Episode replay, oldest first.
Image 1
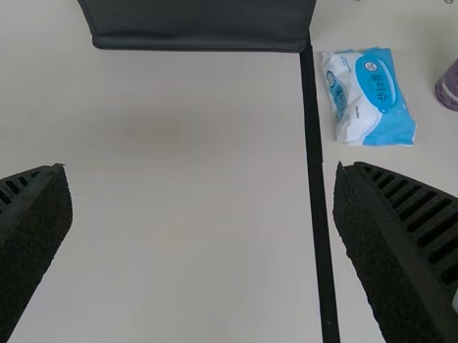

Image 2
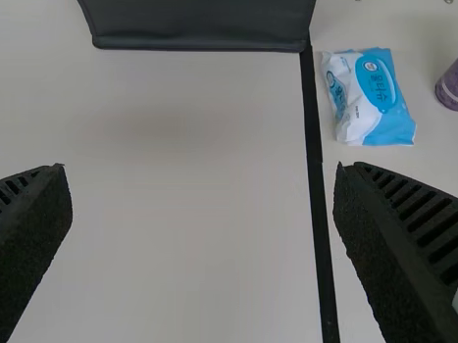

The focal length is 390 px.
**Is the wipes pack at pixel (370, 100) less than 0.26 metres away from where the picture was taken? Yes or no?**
no

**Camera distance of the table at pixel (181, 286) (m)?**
0.414 metres

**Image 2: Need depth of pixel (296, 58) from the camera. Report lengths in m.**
0.529 metres

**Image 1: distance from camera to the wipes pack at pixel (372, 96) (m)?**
0.440 metres

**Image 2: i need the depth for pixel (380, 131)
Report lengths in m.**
0.445 metres

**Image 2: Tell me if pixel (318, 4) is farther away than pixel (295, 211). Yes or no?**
yes

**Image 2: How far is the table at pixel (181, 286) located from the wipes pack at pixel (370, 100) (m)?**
0.297 metres

